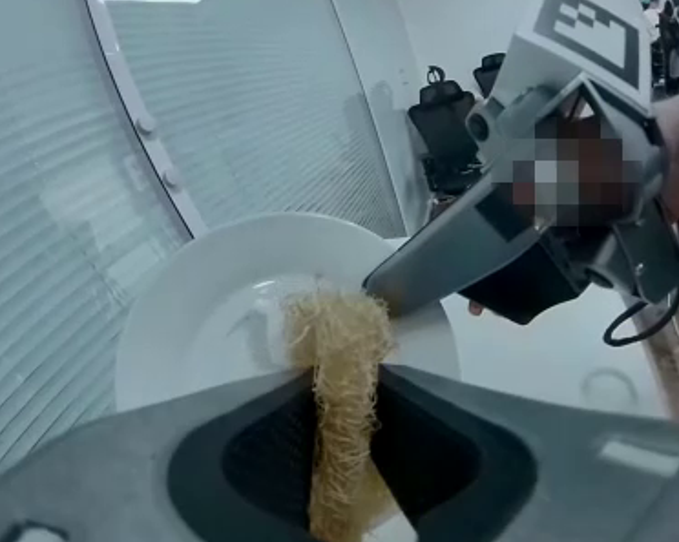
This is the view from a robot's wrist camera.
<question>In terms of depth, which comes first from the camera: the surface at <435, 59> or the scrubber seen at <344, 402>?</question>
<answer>the scrubber seen at <344, 402></answer>
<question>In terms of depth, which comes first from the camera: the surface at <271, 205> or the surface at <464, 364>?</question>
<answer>the surface at <464, 364></answer>
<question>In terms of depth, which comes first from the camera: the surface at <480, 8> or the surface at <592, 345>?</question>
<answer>the surface at <592, 345></answer>
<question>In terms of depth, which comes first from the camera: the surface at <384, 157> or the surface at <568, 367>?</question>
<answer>the surface at <568, 367></answer>
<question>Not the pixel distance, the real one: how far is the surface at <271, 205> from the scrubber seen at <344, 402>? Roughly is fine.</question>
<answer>59 cm</answer>
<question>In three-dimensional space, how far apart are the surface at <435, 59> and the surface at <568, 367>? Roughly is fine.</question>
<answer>335 cm</answer>
